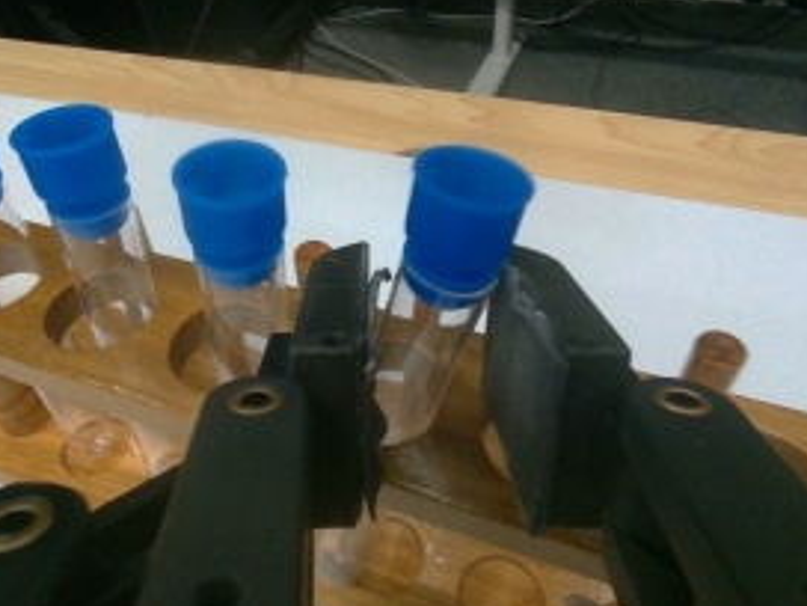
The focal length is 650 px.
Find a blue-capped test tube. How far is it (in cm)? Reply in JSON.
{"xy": [470, 185], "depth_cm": 7.6}
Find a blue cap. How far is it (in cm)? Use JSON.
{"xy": [229, 173], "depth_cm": 7.9}
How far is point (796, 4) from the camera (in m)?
1.74
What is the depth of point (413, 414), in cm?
8.8
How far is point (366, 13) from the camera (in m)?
1.94
